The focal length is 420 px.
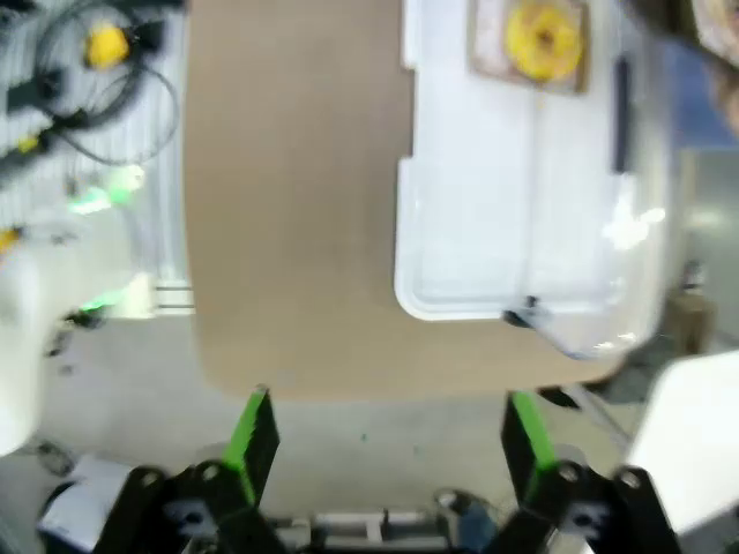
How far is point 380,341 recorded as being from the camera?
1.666ft

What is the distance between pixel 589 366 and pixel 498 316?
0.196 metres

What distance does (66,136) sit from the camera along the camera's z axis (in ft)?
1.663

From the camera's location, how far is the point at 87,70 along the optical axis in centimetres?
47.8

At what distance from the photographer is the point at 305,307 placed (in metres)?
0.487

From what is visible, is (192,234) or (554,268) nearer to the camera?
(192,234)

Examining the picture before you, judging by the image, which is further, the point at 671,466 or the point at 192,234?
the point at 671,466

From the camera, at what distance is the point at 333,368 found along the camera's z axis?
0.516 m

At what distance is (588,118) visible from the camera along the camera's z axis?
431mm

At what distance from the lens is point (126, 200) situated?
21.75 inches

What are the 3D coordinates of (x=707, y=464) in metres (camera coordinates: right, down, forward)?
(0.825, 0.435, 0.712)

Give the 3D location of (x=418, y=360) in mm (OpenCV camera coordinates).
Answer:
(61, 93, 521)

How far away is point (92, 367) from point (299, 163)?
1541 millimetres

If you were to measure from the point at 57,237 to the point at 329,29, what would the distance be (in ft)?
1.309

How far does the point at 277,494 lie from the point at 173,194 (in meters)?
1.635

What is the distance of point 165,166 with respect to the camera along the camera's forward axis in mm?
555

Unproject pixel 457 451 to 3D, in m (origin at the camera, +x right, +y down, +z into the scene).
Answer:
(0.394, 0.743, 1.760)

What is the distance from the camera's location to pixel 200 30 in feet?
1.229

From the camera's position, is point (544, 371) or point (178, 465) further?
point (178, 465)

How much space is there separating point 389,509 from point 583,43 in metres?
2.014

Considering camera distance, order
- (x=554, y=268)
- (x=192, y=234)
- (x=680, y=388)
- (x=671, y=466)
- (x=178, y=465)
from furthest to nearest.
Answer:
1. (x=178, y=465)
2. (x=671, y=466)
3. (x=680, y=388)
4. (x=554, y=268)
5. (x=192, y=234)

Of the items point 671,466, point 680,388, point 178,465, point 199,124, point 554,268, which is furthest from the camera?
point 178,465
